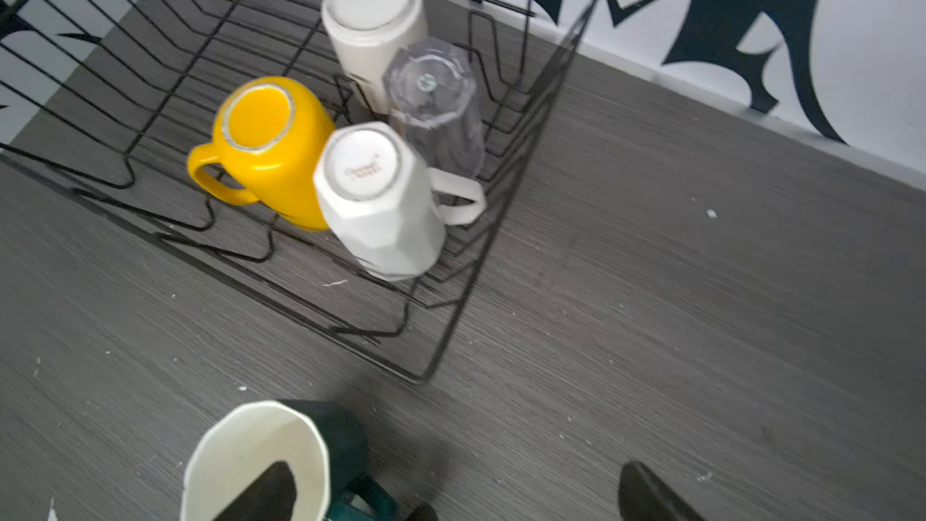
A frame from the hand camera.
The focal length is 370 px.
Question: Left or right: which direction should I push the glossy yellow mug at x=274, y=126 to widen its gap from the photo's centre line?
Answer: left

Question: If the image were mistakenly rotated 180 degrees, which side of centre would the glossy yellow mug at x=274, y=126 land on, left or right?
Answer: right

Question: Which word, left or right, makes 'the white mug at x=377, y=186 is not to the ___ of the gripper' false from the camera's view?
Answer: left

